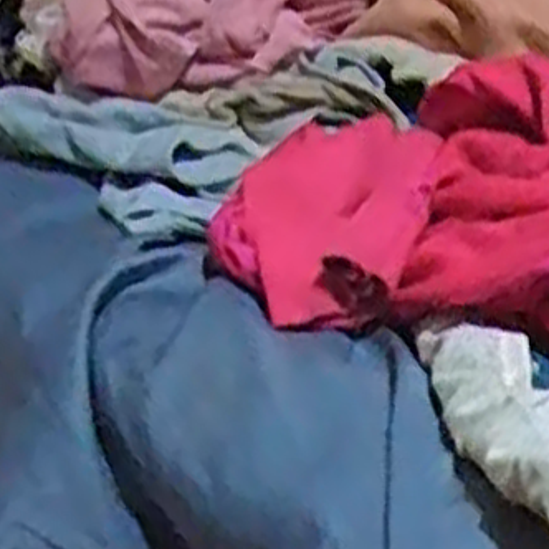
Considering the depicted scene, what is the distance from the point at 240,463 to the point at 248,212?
0.363 feet

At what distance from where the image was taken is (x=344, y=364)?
38.7 cm

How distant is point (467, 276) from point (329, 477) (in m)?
0.089

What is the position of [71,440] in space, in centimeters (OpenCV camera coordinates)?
(-6.7, 5.6, 40.4)

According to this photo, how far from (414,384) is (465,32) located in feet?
0.911

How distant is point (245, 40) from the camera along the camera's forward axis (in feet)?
1.841

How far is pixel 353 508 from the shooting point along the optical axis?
0.331 m

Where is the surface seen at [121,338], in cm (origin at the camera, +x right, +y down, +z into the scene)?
(-5.1, 2.2, 41.0)

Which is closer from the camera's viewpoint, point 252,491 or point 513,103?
point 252,491

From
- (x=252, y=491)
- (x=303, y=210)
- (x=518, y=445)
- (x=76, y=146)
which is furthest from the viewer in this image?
(x=76, y=146)

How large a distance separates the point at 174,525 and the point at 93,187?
185mm

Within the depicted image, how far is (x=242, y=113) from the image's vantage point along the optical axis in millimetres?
572

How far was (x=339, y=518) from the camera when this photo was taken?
0.330 meters

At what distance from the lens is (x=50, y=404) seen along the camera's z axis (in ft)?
1.352

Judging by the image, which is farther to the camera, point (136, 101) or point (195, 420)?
point (136, 101)

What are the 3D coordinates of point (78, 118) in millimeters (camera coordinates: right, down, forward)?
(-86, -68, 546)

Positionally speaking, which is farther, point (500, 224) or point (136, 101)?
point (136, 101)

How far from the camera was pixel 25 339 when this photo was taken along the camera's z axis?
16.69 inches

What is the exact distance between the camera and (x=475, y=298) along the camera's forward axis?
1.270 ft

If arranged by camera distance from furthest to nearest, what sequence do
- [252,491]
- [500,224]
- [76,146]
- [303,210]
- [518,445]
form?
1. [76,146]
2. [303,210]
3. [500,224]
4. [252,491]
5. [518,445]

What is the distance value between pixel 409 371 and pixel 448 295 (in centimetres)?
3.5

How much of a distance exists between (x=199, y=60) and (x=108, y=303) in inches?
7.35

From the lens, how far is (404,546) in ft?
1.042
